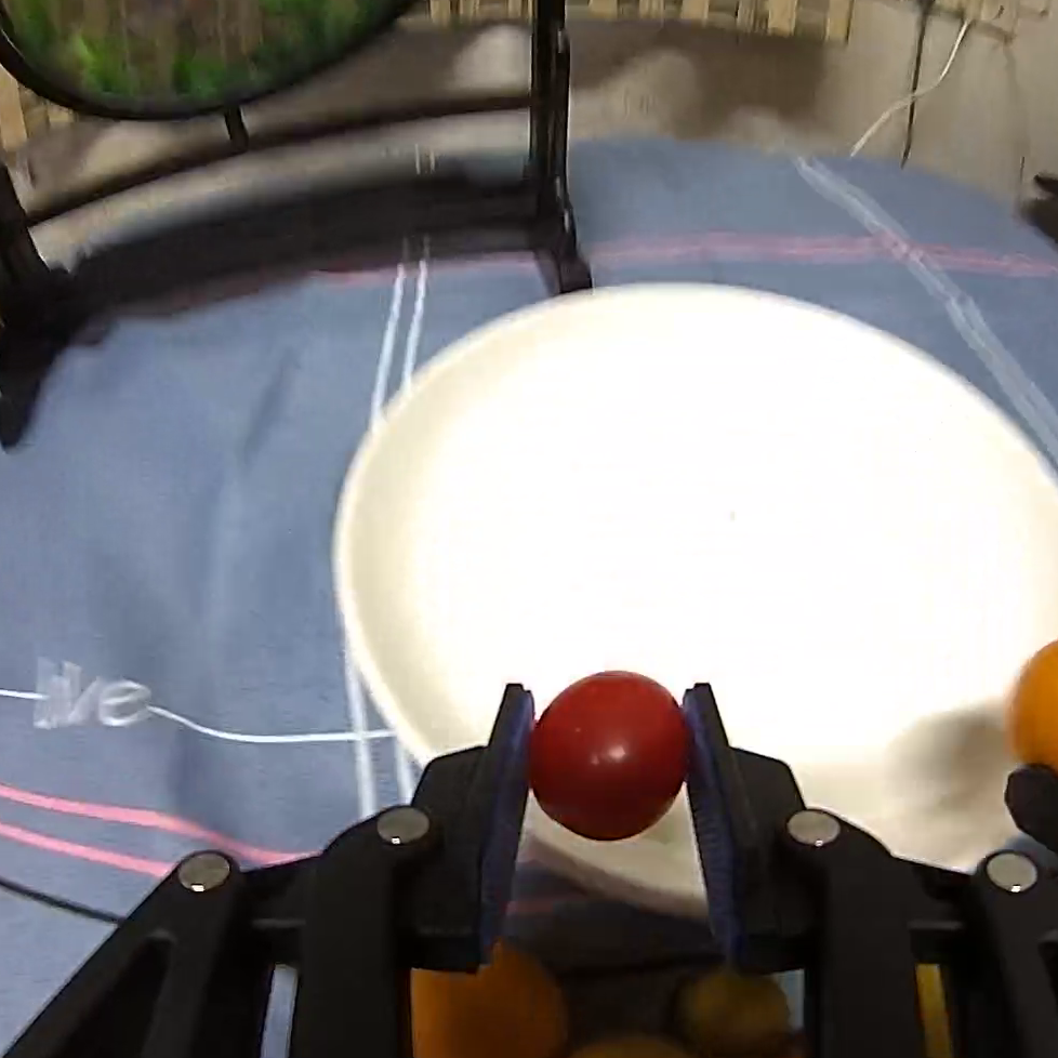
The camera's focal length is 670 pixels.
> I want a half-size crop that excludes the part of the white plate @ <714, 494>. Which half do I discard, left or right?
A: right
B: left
A
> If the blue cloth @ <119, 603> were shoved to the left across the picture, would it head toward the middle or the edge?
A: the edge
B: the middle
A
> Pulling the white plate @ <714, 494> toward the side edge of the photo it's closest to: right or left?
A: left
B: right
B
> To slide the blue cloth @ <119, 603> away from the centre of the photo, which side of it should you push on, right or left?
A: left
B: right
B
